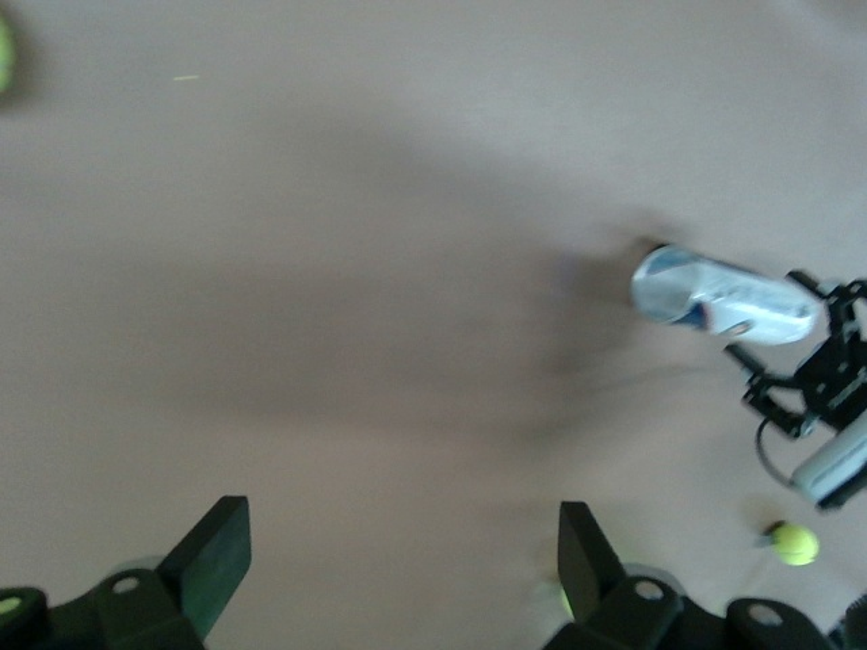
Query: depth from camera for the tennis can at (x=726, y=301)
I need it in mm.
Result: approximately 481mm
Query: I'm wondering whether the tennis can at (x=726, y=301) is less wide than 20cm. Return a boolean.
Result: true
